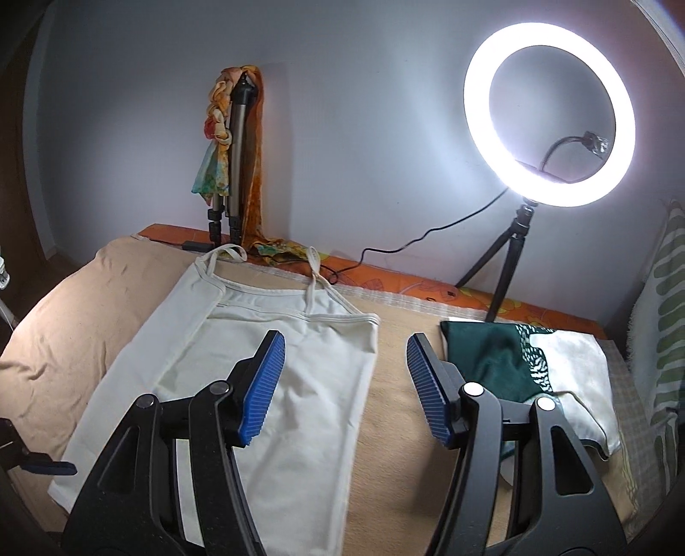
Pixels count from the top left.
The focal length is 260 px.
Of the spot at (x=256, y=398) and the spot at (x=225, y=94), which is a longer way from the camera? It's the spot at (x=225, y=94).
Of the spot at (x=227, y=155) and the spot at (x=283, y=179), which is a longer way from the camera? It's the spot at (x=283, y=179).
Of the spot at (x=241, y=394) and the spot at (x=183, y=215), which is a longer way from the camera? It's the spot at (x=183, y=215).
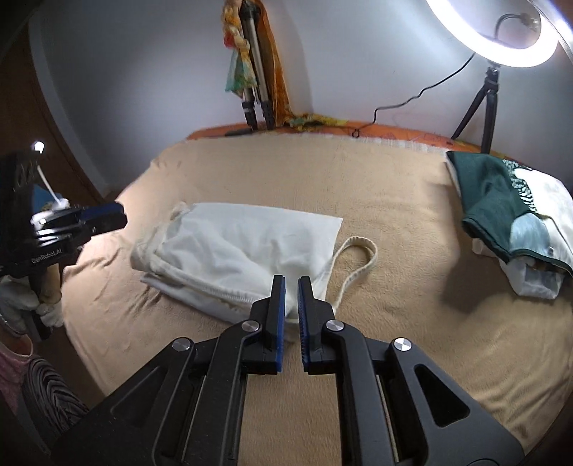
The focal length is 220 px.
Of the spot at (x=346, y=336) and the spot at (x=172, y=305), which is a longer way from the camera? It's the spot at (x=172, y=305).
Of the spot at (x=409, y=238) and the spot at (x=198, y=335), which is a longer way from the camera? It's the spot at (x=409, y=238).
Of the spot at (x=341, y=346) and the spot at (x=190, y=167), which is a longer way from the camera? It's the spot at (x=190, y=167).
